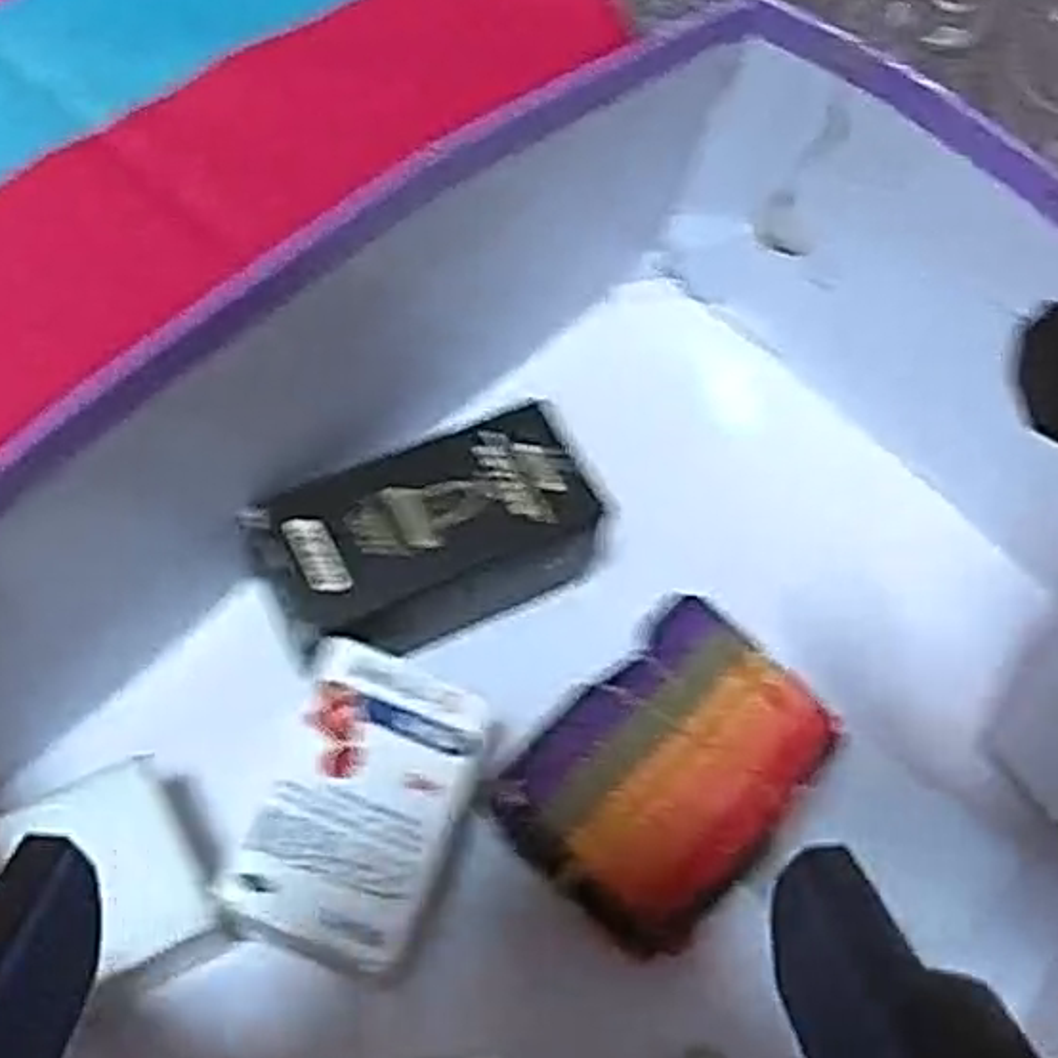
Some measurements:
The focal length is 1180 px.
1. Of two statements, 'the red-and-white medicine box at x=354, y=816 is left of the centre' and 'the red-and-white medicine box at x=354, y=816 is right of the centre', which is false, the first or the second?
the second
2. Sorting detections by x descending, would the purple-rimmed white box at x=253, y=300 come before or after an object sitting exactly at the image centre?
after
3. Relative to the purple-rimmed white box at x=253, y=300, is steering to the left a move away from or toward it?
toward
